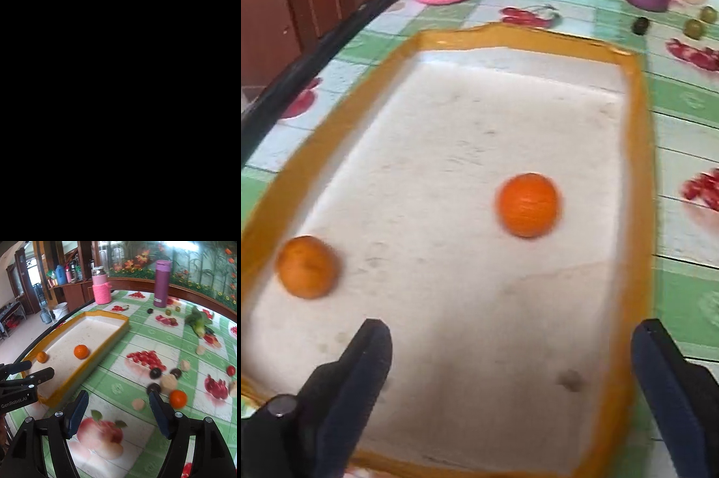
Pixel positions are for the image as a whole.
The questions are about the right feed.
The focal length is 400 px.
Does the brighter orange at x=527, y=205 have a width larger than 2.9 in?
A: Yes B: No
B

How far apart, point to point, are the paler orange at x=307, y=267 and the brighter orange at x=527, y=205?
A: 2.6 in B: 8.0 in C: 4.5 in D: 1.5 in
C

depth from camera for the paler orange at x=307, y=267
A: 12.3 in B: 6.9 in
B

